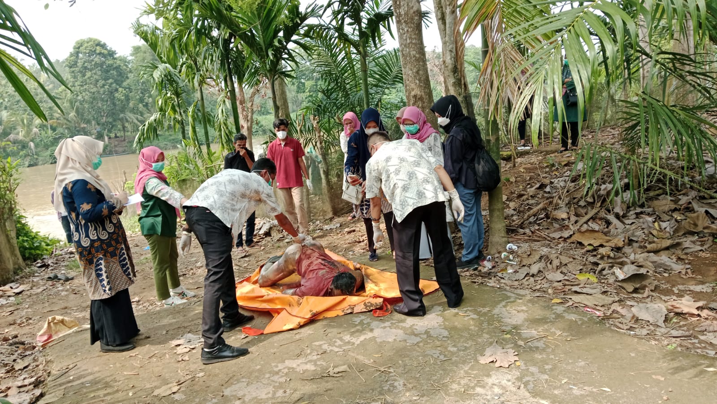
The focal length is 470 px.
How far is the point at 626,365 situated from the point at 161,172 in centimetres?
423

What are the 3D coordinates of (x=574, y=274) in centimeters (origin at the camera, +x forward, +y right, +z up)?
(439, 201, -68)

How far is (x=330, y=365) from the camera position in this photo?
3281mm

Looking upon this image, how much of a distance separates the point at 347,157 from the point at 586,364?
11.0ft

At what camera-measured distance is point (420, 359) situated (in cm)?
322

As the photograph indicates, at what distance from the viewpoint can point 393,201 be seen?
3.90 m

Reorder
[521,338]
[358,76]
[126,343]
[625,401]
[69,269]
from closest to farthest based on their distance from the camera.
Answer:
[625,401] → [521,338] → [126,343] → [69,269] → [358,76]

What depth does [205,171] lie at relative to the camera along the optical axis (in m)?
10.3

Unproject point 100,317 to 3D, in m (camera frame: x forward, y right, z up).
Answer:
(3.94, -2.15, -0.96)

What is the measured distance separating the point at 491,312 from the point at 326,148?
528 centimetres

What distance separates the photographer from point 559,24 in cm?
291

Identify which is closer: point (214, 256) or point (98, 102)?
point (214, 256)

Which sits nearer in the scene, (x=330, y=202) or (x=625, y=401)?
(x=625, y=401)

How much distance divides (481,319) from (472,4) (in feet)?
8.57

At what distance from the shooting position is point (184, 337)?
4078 mm

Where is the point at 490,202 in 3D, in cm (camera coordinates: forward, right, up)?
(512, 143, 0)

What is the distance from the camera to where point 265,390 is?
303 cm

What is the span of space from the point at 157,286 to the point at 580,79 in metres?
4.25

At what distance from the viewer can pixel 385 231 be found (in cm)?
690

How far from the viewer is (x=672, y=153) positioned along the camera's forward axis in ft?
19.0

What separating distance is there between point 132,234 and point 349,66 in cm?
608

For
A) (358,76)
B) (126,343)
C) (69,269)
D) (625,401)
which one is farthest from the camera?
(358,76)

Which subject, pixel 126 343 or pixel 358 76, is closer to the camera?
pixel 126 343
